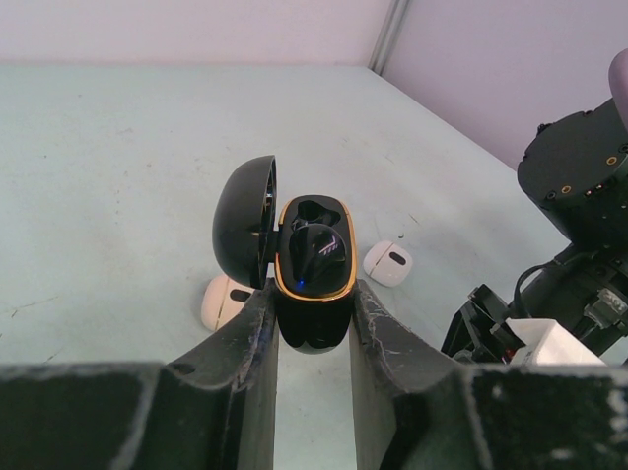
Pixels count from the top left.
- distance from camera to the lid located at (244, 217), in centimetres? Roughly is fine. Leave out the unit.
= 11
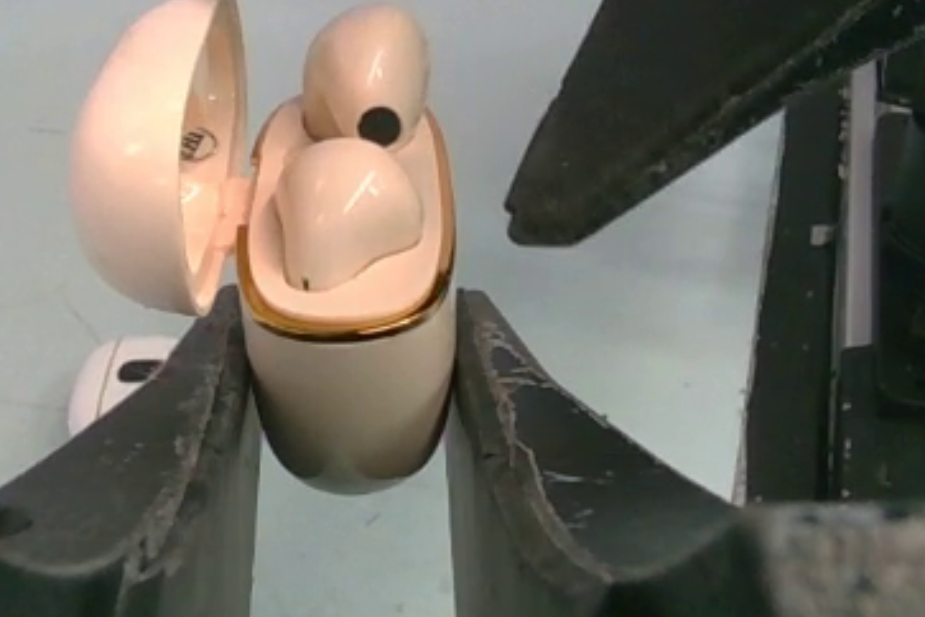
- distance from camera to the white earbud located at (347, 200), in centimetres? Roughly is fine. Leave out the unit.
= 11
